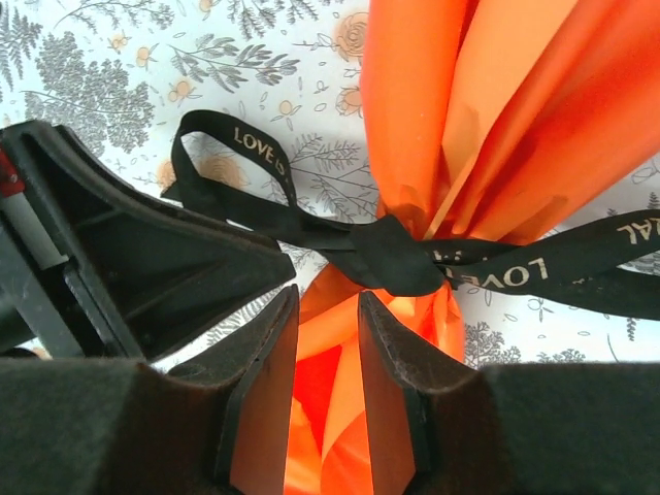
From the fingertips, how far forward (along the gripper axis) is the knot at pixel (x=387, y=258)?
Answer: 35 mm
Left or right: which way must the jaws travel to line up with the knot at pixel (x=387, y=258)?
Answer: right
